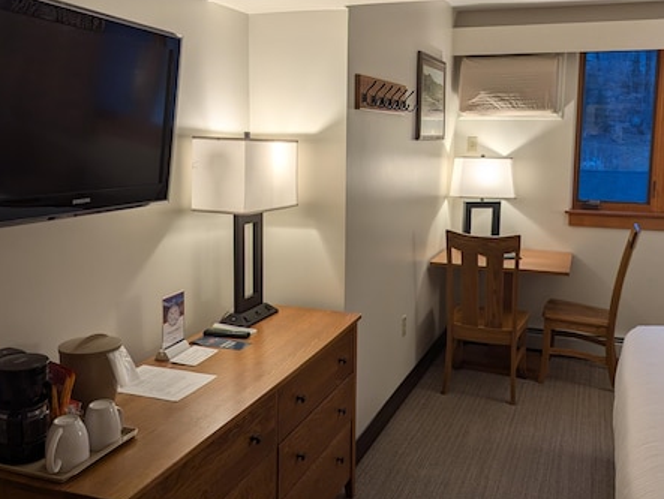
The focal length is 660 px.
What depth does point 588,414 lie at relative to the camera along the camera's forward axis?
3.72 m

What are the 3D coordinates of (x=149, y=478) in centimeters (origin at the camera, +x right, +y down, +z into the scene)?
(-40, 50, 152)

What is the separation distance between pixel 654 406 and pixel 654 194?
2504 millimetres

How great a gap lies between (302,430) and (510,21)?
3308 millimetres

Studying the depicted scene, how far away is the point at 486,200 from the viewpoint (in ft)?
15.4

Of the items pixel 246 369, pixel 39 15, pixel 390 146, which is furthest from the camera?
pixel 390 146

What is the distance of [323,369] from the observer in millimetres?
2452

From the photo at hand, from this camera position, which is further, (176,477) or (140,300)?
(140,300)

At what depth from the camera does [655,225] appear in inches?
171

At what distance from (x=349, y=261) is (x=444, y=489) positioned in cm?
109

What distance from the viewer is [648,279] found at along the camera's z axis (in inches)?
174

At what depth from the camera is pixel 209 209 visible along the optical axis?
240cm

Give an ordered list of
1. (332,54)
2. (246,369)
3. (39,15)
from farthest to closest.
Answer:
(332,54)
(246,369)
(39,15)

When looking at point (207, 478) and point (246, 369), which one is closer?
point (207, 478)

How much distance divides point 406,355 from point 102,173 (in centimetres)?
246

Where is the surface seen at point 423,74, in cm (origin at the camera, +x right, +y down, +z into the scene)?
(54, -103, 378)

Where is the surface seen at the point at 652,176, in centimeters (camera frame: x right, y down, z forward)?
(219, -50, 436)

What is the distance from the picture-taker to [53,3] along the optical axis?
1.59 m

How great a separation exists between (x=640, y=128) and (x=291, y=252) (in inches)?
112

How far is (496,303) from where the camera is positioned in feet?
12.5

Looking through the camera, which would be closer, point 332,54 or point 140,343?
point 140,343

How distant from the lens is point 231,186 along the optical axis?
2355 mm

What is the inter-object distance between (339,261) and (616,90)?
8.91 ft
